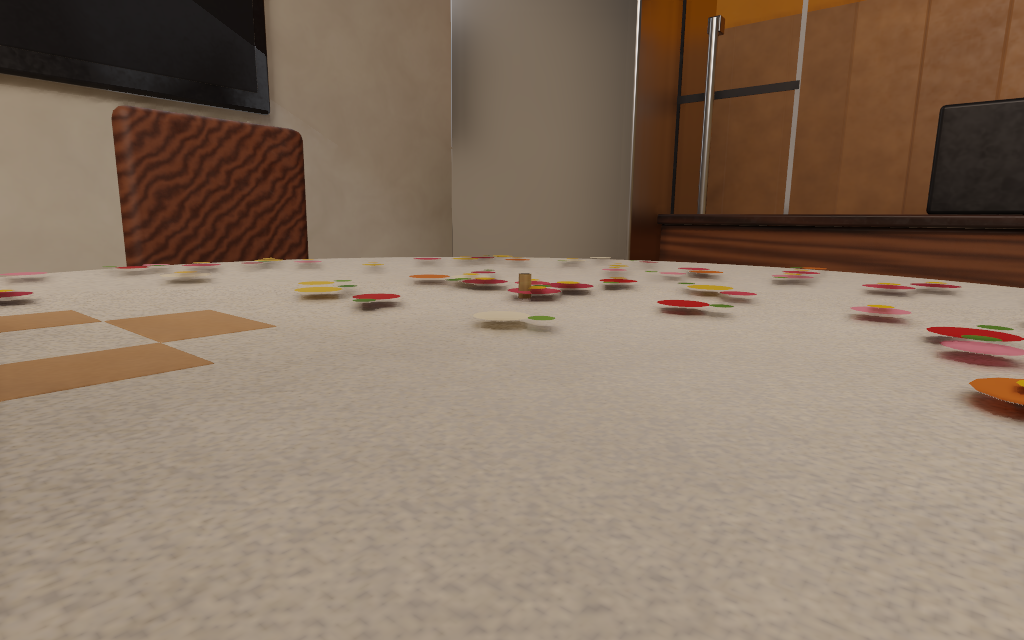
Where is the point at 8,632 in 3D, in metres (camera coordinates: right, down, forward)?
(-0.111, 0.069, 0.124)

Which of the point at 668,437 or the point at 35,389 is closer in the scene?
the point at 668,437

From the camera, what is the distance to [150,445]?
8.94 inches

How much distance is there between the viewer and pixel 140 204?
1.245 metres

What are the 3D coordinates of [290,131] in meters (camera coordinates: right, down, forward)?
(-0.587, -0.499, 1.498)

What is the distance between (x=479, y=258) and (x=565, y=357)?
1.036 meters

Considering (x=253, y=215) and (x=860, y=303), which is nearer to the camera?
(x=860, y=303)

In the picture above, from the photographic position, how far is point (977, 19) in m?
2.565

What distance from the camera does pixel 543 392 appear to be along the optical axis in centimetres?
30.5

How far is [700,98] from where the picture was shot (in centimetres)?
223.4

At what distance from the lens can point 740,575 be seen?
0.148 m

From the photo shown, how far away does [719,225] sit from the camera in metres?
2.176

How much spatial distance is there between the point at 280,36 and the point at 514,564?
397.8cm

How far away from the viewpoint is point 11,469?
0.204m

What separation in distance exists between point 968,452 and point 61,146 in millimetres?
3486

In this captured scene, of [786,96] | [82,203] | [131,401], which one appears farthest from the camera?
[786,96]

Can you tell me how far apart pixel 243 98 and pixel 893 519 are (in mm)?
3671

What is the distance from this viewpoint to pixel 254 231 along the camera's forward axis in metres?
1.447

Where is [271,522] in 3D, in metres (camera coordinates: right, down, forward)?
(-0.073, 0.061, 0.171)

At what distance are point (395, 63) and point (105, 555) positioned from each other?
4.438 metres

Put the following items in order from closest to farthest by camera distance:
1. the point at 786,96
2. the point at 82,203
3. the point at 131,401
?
the point at 131,401
the point at 82,203
the point at 786,96

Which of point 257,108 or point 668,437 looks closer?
point 668,437

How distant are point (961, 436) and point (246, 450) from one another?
30.3 cm
